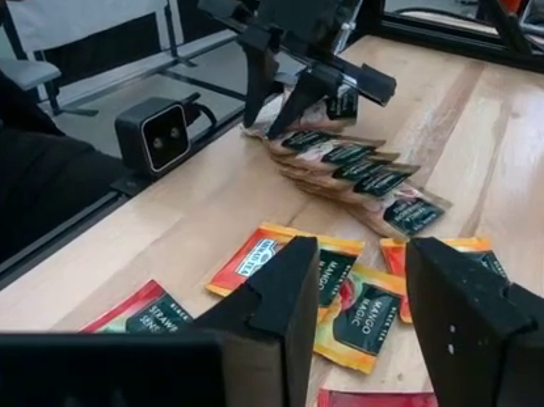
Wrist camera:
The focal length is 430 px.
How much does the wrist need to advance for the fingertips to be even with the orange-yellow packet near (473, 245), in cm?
15.9 cm
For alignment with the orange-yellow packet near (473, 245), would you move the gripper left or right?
Right
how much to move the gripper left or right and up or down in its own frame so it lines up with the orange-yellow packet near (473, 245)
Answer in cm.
Right by 9.2 cm, then down by 9.2 cm
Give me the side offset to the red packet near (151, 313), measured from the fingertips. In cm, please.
Left by 10.3 cm
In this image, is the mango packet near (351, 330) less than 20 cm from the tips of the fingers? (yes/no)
Yes
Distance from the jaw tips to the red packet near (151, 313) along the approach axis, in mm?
93 mm
